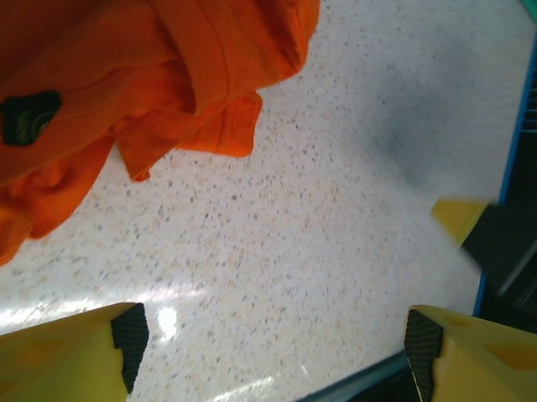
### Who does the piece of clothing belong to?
Can't tell from the photo

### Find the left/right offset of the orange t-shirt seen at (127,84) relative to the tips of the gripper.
Left by 6.0 centimeters.

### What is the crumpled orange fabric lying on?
A pale speckled surface

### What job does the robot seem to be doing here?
Probably handling or folding clothing

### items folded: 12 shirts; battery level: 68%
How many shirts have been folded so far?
12 shirts have been folded so far.

